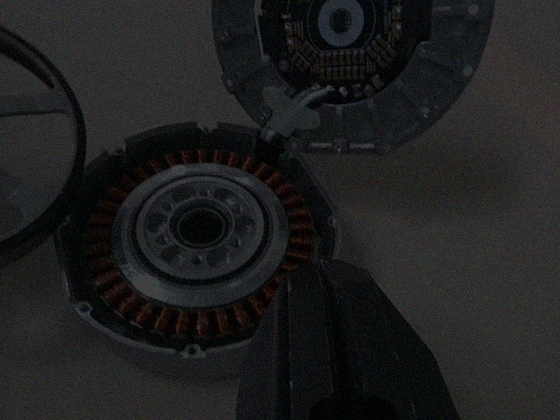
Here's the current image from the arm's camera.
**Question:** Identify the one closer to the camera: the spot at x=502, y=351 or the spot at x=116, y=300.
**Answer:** The spot at x=116, y=300

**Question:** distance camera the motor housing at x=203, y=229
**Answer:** 0.143 m

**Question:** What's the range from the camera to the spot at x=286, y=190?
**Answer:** 0.156 m

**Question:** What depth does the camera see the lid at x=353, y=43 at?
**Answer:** 0.146 m

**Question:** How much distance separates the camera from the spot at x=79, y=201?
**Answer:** 0.141 m

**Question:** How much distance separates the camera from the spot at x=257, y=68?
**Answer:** 0.156 m

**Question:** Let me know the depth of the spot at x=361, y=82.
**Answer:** 0.149 m

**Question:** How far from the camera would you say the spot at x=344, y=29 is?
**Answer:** 0.145 m

